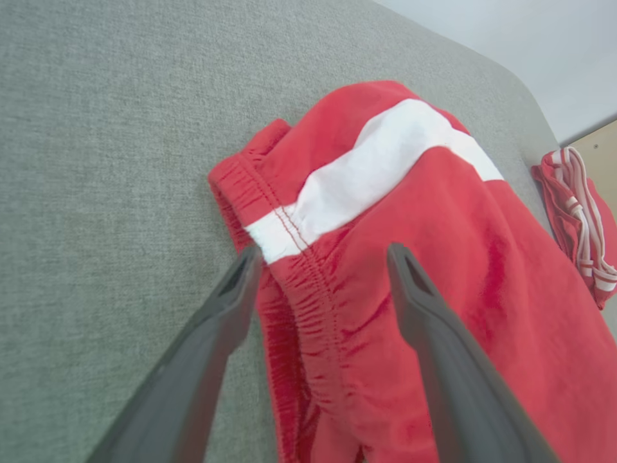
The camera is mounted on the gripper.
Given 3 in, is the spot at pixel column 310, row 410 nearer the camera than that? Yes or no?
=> No.
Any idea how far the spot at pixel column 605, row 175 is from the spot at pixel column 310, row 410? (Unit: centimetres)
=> Approximately 143.2 cm.
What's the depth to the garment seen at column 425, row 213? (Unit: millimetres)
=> Approximately 121 mm.
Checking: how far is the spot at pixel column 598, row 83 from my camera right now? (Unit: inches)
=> Approximately 30.6 in.
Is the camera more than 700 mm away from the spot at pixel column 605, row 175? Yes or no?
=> Yes.
